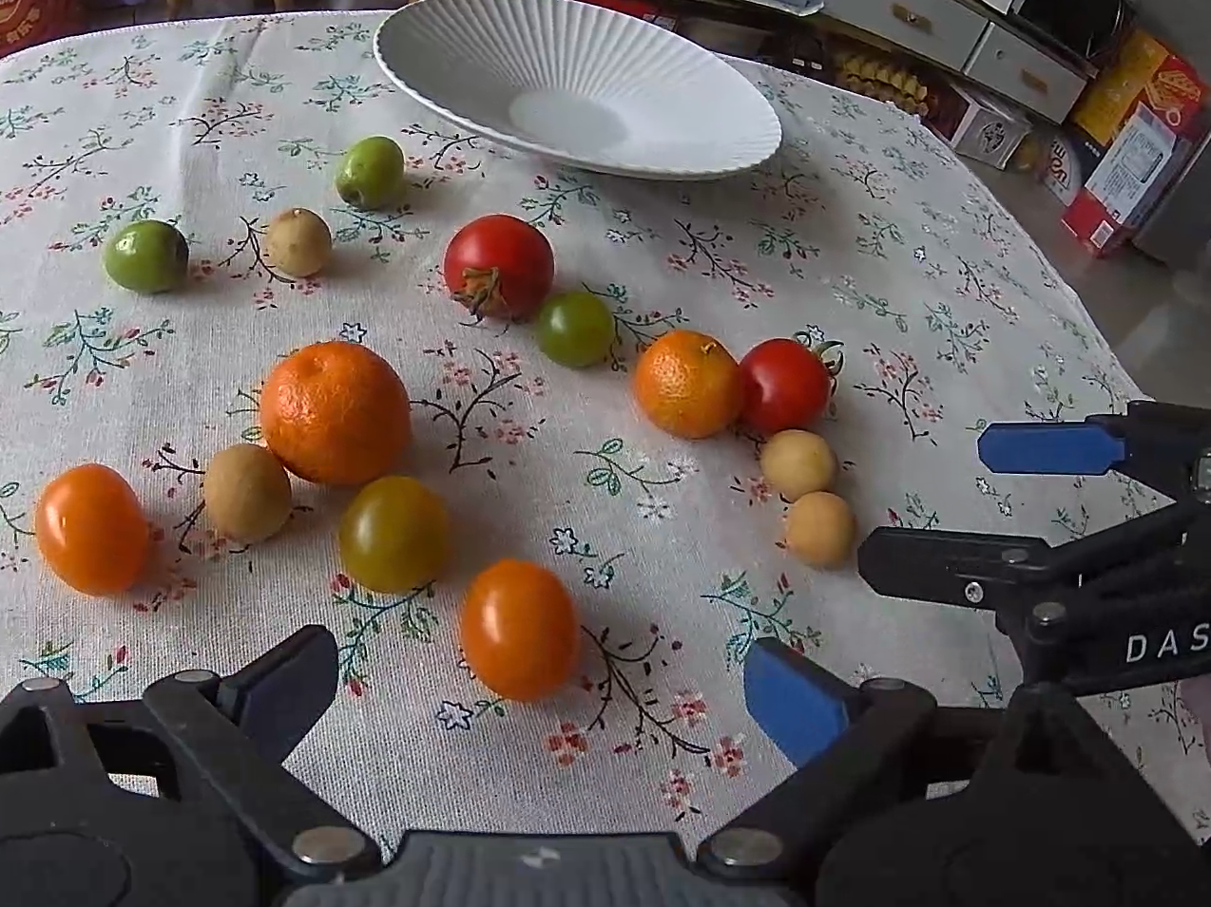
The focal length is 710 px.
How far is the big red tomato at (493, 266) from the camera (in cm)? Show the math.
True span ≈ 3.9 cm
Edges: (443, 266), (553, 266)
Apparent span = 553 − 443 = 110 px
Distance = focal length × true span ÷ apparent span = 710 × 3.9 ÷ 110 = 25.2 cm
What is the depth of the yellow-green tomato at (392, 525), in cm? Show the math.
True span ≈ 3.0 cm
Edges: (388, 476), (398, 592)
Apparent span = √((398 − 388)² + (592 − 476)²) = 116 px
Distance = focal length × true span ÷ apparent span = 710 × 3.0 ÷ 116 = 18.4 cm
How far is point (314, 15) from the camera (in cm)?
37.8
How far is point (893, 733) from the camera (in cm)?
7.9
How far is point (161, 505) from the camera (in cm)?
18.7
